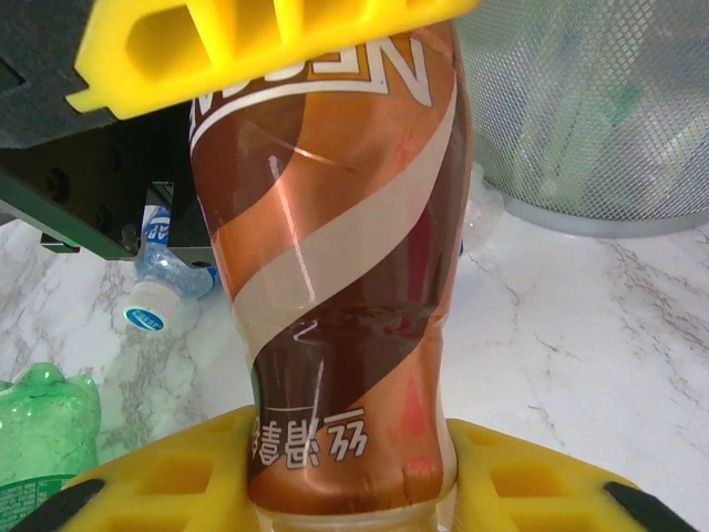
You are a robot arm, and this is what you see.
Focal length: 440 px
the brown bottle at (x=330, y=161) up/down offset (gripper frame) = 60 mm up.
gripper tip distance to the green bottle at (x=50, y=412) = 208 mm.
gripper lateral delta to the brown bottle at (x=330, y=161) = 4 mm to the left.
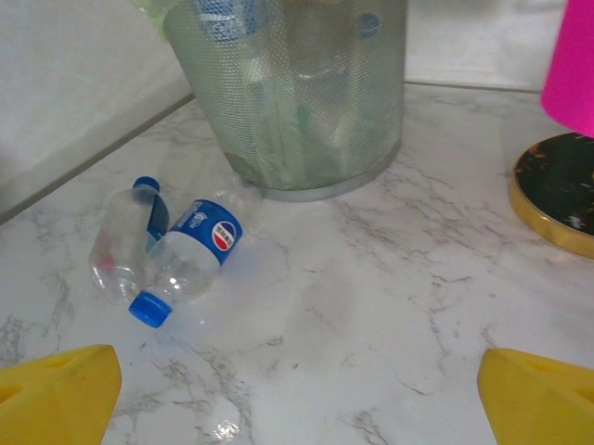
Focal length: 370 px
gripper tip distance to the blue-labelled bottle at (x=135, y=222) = 315 mm.
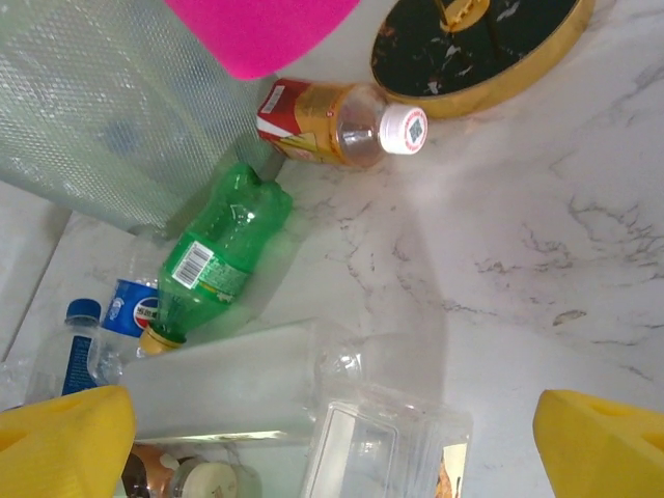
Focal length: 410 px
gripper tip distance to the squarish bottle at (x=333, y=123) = 213 mm.
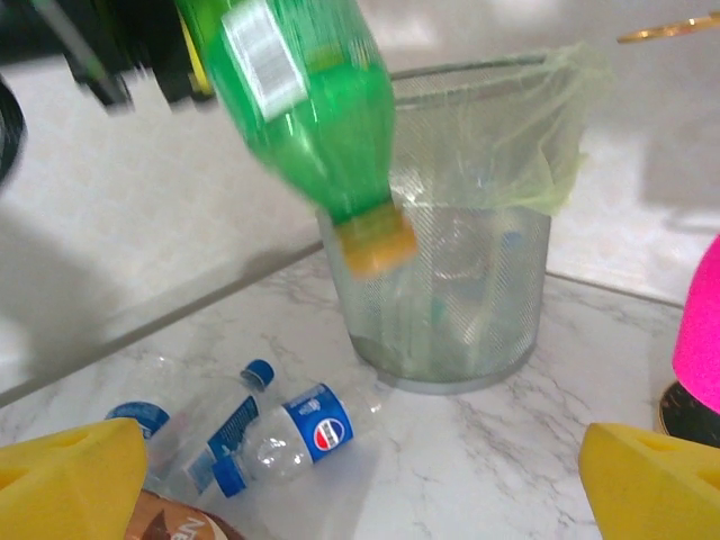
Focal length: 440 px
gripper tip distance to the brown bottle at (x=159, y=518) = 271 mm.
